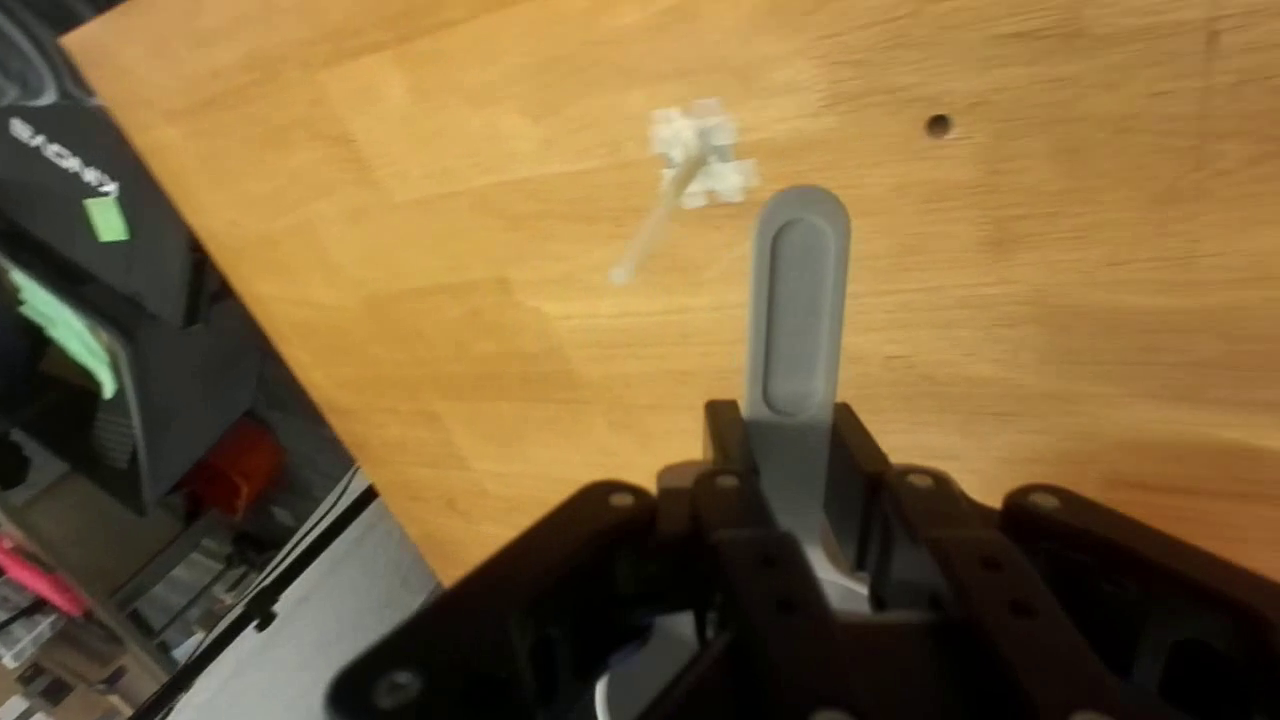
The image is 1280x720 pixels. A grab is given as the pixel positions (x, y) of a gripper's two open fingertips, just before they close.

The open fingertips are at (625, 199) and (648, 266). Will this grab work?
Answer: Yes

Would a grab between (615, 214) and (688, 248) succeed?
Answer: Yes

